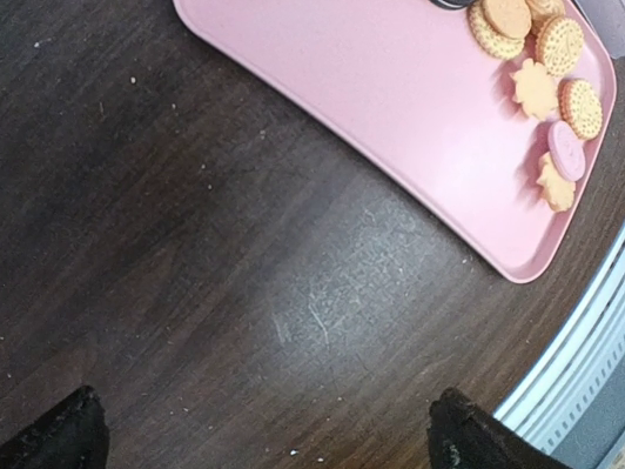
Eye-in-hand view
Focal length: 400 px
| axial distance tip to the pink tray at x=388, y=67 (inches) | 6.5 |
| forward reach from the jaw tips to the pink round at x=565, y=147 (inches) | 6.3 |
| lateral correction for the pink round at x=565, y=147 | right |
| in-plane offset from the tool axis to the pink tray at x=388, y=67 (inches; positive means right and down) | [2.7, -3.0] |
